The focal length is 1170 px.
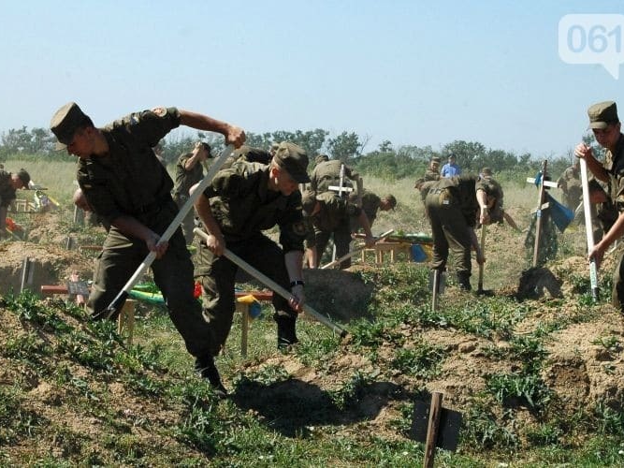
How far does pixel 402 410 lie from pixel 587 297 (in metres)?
1.93

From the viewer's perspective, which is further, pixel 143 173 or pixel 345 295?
pixel 345 295

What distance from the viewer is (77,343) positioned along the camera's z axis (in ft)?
23.8

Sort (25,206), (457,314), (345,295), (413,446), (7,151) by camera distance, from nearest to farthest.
(413,446), (457,314), (345,295), (25,206), (7,151)

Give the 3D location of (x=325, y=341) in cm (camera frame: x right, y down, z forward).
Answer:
(9, 76, 835)

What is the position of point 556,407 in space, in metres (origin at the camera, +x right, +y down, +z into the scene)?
(1.54, 1.10, 7.40)

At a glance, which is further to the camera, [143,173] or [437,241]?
[437,241]

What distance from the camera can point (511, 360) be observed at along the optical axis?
7750mm

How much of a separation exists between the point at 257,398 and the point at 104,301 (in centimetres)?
121

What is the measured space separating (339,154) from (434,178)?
2584 centimetres

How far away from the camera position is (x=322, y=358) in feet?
26.7

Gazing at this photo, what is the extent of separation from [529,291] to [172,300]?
8316 mm

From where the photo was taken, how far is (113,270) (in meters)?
7.69

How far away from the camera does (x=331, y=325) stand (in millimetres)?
8597

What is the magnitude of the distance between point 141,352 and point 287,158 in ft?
5.37

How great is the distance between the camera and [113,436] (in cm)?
636

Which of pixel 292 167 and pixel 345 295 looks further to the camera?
pixel 345 295

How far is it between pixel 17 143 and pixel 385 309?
157ft

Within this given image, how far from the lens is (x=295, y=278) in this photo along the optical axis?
27.9ft

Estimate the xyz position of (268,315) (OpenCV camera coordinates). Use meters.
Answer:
(-0.49, 0.94, 13.37)

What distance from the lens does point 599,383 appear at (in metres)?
7.47

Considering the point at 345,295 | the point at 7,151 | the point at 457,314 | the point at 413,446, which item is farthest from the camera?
the point at 7,151

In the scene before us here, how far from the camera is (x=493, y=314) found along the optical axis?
8.54 metres
